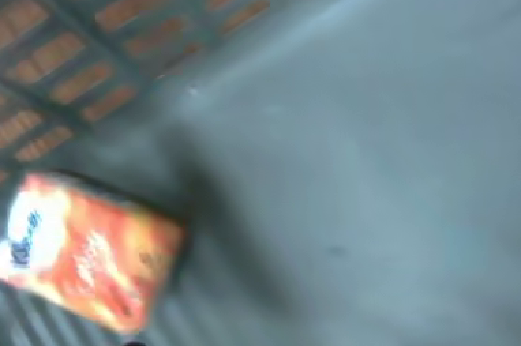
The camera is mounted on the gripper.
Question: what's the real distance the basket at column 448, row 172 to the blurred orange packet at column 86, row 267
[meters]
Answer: 0.174 m.

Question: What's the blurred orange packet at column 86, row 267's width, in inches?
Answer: 3.0 in.

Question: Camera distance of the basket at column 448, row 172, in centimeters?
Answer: 21.5 cm.

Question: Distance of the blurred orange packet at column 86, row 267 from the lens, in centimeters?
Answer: 19.4 cm.

